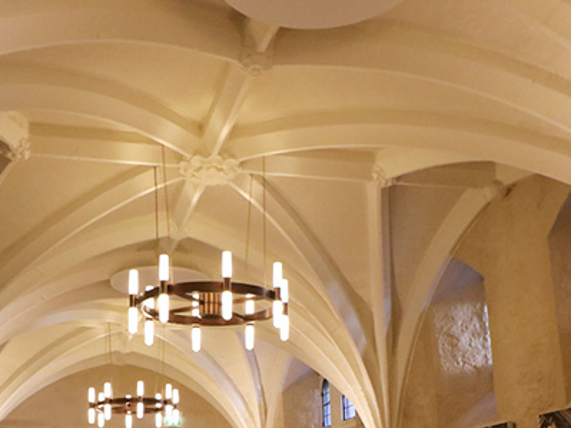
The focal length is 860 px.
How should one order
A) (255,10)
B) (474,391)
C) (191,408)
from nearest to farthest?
(255,10) < (474,391) < (191,408)

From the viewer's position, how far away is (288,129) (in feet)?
25.0

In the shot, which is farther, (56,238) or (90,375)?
(90,375)

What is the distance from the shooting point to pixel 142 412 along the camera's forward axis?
13.7 m

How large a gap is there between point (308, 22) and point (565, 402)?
5.07m

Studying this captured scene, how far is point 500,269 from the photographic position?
380 inches

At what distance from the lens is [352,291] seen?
1099 centimetres

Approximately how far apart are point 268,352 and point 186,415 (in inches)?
154

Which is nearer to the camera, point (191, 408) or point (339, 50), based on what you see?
point (339, 50)

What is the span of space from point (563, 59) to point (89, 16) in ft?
10.3

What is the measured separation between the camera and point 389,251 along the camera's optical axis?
10.8 metres

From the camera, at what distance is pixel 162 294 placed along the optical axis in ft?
23.1

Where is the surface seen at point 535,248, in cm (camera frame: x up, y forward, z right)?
(-38, 905, 256)

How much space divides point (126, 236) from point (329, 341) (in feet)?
10.4

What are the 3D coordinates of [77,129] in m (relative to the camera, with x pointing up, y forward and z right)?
(0.79, 8.14, -1.99)

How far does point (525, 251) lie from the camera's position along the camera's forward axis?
30.2 ft

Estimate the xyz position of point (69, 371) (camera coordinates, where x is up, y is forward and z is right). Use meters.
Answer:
(-3.57, 18.91, -4.91)

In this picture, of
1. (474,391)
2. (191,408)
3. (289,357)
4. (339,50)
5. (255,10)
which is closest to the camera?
(255,10)

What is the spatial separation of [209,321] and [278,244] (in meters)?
2.68

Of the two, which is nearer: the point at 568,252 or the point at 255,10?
the point at 255,10

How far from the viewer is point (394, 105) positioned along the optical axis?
24.1 ft

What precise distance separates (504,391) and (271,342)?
696cm

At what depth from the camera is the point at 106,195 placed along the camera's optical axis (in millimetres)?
9343
